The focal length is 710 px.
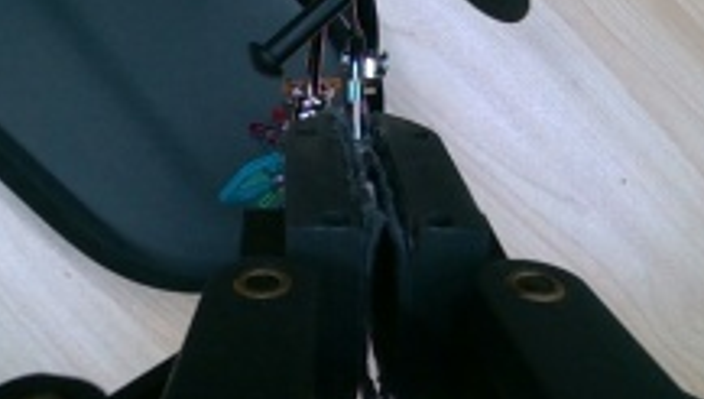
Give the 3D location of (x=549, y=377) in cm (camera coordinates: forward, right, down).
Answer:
(6.3, 1.7, 1.5)

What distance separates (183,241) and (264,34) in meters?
0.101

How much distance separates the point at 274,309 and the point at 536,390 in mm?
25

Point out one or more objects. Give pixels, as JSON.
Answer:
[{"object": "key ring", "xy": [355, 11]}]

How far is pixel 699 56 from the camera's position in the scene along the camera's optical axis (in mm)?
347

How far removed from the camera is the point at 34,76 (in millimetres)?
301

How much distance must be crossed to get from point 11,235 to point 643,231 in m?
0.293

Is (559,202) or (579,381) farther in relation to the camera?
(559,202)

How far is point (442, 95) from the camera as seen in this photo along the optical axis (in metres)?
0.330

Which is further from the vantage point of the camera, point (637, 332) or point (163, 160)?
point (637, 332)

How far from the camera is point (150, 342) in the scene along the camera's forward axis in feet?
1.040

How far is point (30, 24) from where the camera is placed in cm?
30.0

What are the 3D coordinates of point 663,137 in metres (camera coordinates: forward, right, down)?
(0.347, 0.148, -0.030)

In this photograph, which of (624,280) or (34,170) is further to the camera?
(624,280)

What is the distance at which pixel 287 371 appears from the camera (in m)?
0.062

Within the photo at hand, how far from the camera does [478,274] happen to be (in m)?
0.081

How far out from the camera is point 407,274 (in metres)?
0.082

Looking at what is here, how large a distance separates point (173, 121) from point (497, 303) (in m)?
0.259
